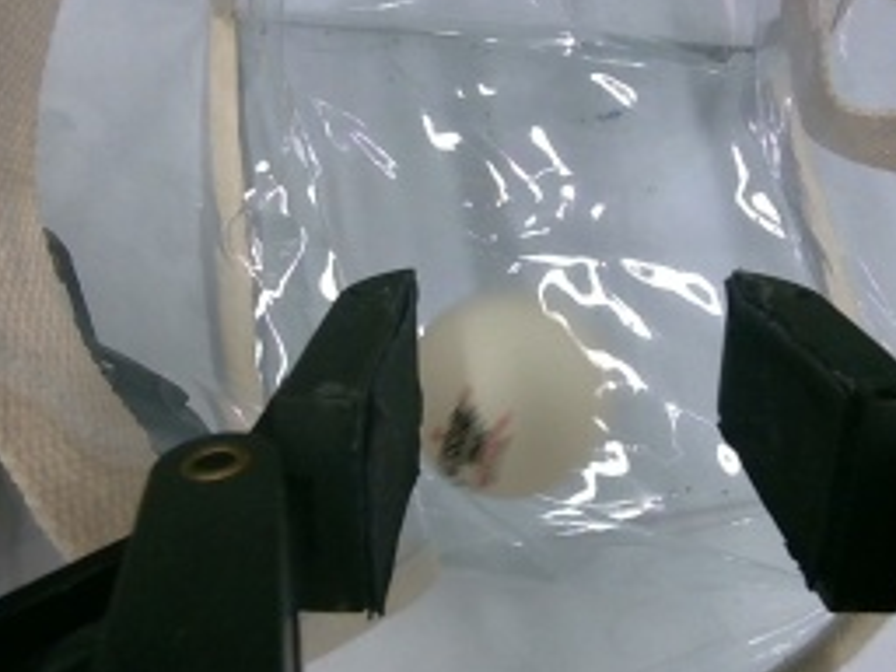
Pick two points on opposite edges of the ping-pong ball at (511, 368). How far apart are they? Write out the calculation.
Real size ≈ 7.1 cm
Opposite edges: (511, 299), (511, 495)
Apparent size = 495 − 299 = 196 px
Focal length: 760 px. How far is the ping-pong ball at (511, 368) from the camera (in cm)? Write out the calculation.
Depth = focal length × real size ÷ apparent size = 760 × 7.1 ÷ 196 = 27.5 cm
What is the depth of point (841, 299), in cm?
32.1
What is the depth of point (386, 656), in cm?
24.0
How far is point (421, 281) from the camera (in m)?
0.281
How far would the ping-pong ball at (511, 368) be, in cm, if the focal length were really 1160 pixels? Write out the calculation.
Depth = focal length × real size ÷ apparent size = 1160 × 7.1 ÷ 196 = 42.0 cm
